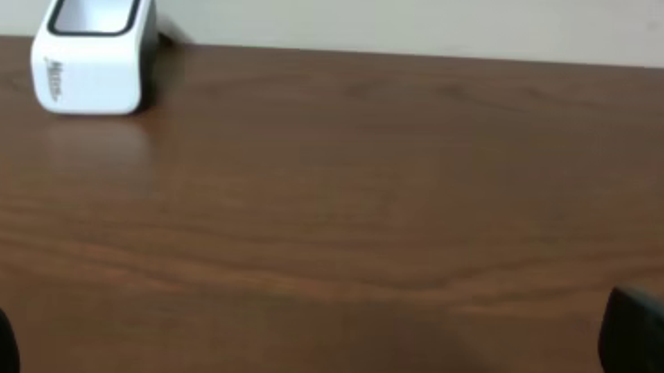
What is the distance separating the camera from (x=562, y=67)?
0.60 m

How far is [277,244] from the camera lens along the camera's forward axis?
0.36m

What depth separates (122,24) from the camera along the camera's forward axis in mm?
471

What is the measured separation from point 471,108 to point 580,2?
174 millimetres

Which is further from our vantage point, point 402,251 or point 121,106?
point 121,106

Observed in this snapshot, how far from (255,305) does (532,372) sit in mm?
143

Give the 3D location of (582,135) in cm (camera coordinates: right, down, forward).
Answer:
(20.4, -4.3, 48.7)

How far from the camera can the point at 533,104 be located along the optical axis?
1.732 feet

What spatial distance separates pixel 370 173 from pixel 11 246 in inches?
9.53

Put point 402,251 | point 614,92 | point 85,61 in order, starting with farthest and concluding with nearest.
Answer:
point 614,92, point 85,61, point 402,251

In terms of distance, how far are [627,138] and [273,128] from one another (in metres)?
0.29

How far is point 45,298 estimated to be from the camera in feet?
1.03

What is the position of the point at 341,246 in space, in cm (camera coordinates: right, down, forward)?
(0.5, 3.6, 36.3)

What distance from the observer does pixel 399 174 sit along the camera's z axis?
428 millimetres

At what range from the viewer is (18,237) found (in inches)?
13.85

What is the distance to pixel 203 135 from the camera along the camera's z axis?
1.503 ft

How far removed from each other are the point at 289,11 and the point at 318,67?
2.71 inches

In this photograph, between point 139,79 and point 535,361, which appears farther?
point 139,79

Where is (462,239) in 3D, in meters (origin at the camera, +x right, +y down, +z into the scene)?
(0.081, 0.032, 0.374)

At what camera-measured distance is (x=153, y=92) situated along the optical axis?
514 mm

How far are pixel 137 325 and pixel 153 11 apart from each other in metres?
0.31

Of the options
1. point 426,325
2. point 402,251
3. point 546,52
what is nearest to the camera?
point 426,325

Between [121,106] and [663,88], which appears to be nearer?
[121,106]
